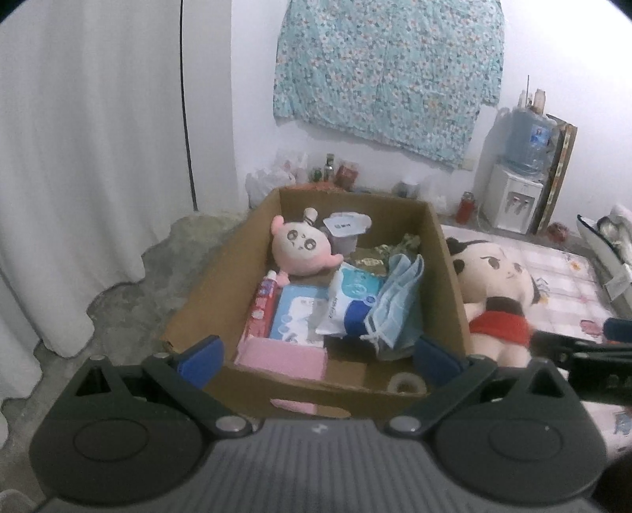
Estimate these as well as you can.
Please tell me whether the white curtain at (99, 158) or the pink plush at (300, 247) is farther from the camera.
The white curtain
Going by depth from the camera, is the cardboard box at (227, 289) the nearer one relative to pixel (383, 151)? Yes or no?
Yes
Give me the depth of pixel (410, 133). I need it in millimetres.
Approximately 1578 millimeters
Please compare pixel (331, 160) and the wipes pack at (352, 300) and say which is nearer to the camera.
The wipes pack at (352, 300)
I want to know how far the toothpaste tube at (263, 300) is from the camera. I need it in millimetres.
Approximately 429 millimeters
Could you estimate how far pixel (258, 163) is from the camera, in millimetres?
Approximately 1563 millimeters
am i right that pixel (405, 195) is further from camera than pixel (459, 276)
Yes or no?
Yes
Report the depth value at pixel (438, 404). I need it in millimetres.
Approximately 62 millimeters
